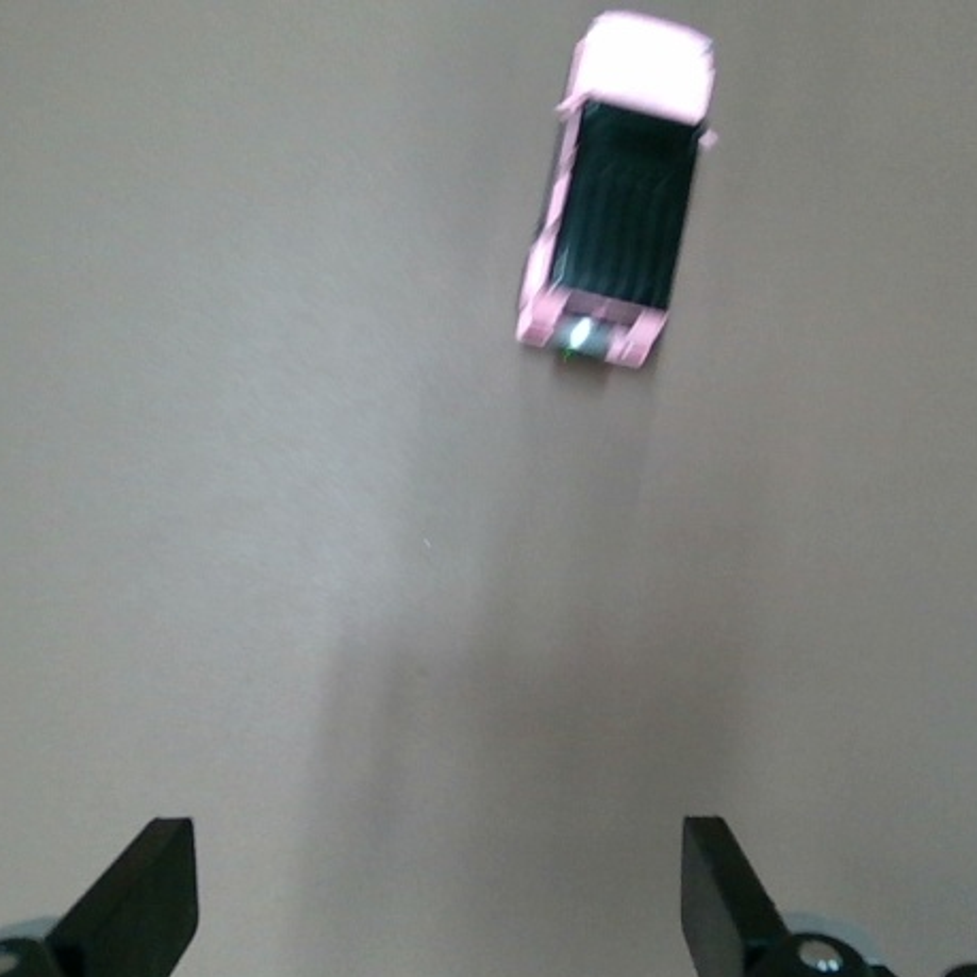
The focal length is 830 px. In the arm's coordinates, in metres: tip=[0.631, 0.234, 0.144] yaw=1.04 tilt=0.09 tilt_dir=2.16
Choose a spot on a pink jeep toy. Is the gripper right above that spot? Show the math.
Pink jeep toy: at (639, 90)
Where the gripper would land: (450, 683)
Error right in the picture ≈ 0.069 m
Error up in the picture ≈ 0.206 m
Picture right, in the arm's axes = (cos(yaw), sin(yaw)) = (cos(1.04), sin(1.04)) = (0.506, 0.862)
Picture up, in the arm's axes = (-sin(yaw), cos(yaw)) = (-0.862, 0.506)
Move = error right * picture right + error up * picture up = 0.069 * (0.506, 0.862) + 0.206 * (-0.862, 0.506) = (-0.143, 0.164) m
Goal = tip + move = (0.631, 0.234) + (-0.143, 0.164) = (0.488, 0.398) m
Length of the move = sqrt((-0.143)^2 + 0.164^2) = 0.218 m
Lined up (within 0.02 m)? 0.218 >= 0.02, so no
